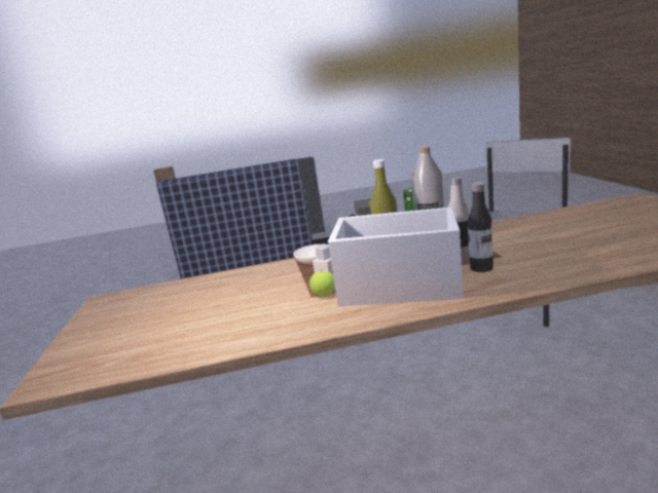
Q1. How far away from the viewer does the bottle seen at (480,232) sit? [centimetres]
A1. 121.8 centimetres

Q2. please estimate depth for pixel (416,244)
[centimetres]
A2. 109.9 centimetres

Q3. How far back from the lens is pixel (221,361)? [centimetres]
A3. 101.5 centimetres

Q4. Give me the depth of pixel (628,446). [centimetres]
A4. 157.8 centimetres

Q5. Estimate the distance between the camera and pixel (444,275). [centimetres]
A5. 111.4 centimetres

Q6. Find the depth of pixel (410,260). [centimetres]
A6. 111.3 centimetres

Q7. how far away is pixel (407,296) from the camera in this shot
[centimetres]
A7. 114.5 centimetres

Q8. How far back from the lens is pixel (367,272)? [centimetres]
A8. 114.0 centimetres

